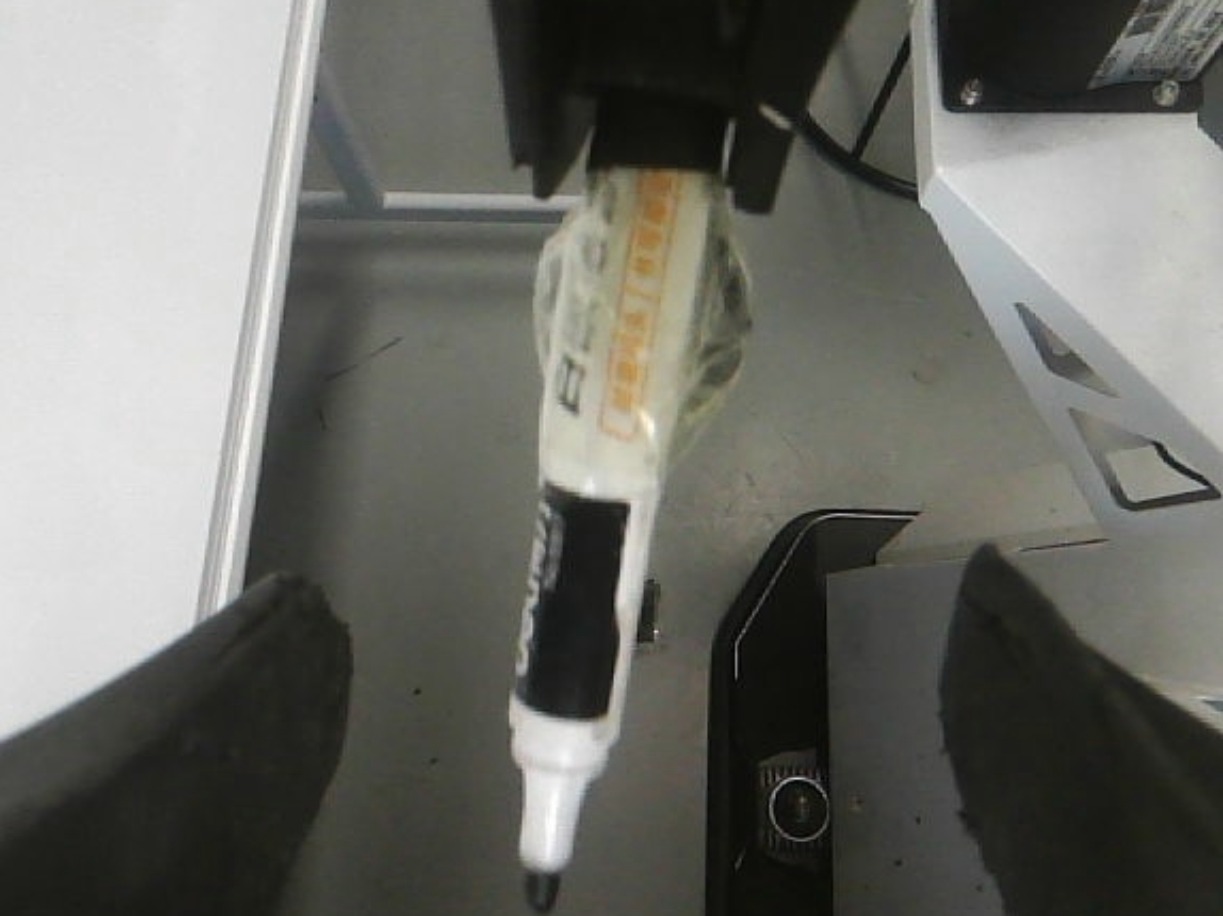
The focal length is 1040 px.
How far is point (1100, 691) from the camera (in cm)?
8.6
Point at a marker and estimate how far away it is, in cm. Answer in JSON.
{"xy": [623, 280], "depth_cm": 12.6}
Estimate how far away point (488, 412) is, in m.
1.15
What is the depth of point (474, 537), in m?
1.10
